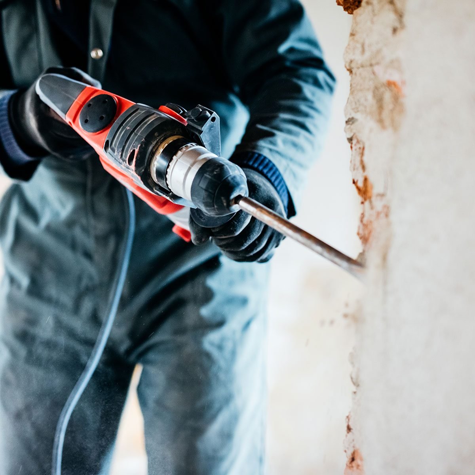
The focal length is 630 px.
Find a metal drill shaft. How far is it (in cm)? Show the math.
Location: (299, 235)
Endpoints: (235, 198), (363, 273)
Size in pixels = √((363 − 235)² + (273 − 198)²) = 148 px
Actual size ≈ 15.4 cm
Distance = focal length × actual size ÷ size in pixels = 630 × 15.4 ÷ 148 = 65.6 cm
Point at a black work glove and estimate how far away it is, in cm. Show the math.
Location: (245, 226)
Endpoints: (223, 252), (276, 190)
Size in pixels = √((276 − 223)² + (252 − 190)²) = 82 px
Actual size ≈ 10.4 cm
Distance = focal length × actual size ÷ size in pixels = 630 × 10.4 ÷ 82 = 79.9 cm
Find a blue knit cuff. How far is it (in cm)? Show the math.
Location: (268, 173)
Endpoints: (244, 152), (295, 213)
Size in pixels = √((295 − 244)² + (213 − 152)²) = 80 px
Actual size ≈ 10.7 cm
Distance = focal length × actual size ÷ size in pixels = 630 × 10.7 ÷ 80 = 84.3 cm
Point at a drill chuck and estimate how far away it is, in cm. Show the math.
Location: (200, 177)
Endpoints: (155, 154), (246, 195)
Size in pixels = √((246 − 155)² + (195 − 154)²) = 100 px
Actual size ≈ 10.9 cm
Distance = focal length × actual size ÷ size in pixels = 630 × 10.9 ÷ 100 = 68.7 cm
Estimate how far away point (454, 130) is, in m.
0.628
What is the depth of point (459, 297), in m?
0.629
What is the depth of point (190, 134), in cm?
74.4
